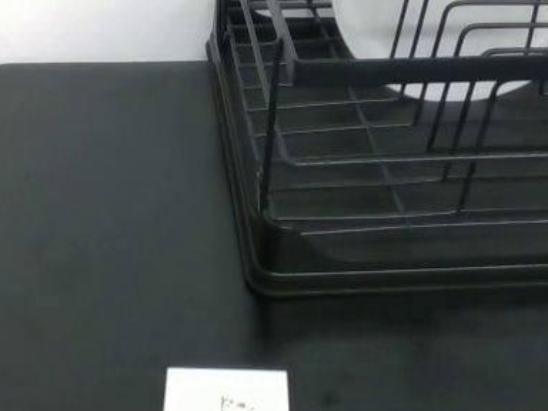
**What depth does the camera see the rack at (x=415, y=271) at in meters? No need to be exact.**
From where the picture was taken, the rack at (x=415, y=271) is about 0.47 metres away.

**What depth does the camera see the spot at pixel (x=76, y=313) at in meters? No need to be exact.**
From where the picture was taken, the spot at pixel (x=76, y=313) is about 0.46 metres away.

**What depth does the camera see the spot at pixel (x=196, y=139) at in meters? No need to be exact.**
From where the picture was taken, the spot at pixel (x=196, y=139) is about 0.61 metres away.

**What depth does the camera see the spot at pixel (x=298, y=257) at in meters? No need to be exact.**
From where the picture was taken, the spot at pixel (x=298, y=257) is about 0.47 metres away.

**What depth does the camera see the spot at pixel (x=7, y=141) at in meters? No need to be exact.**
From where the picture was taken, the spot at pixel (x=7, y=141) is about 0.60 metres away.

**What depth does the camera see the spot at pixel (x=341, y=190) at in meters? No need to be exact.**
From where the picture was taken, the spot at pixel (x=341, y=190) is about 0.54 metres away.

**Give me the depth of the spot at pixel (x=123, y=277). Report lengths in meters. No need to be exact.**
The spot at pixel (x=123, y=277) lies at roughly 0.49 metres from the camera.

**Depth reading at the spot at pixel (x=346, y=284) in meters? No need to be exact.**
The distance from the camera to the spot at pixel (x=346, y=284) is 0.47 metres.

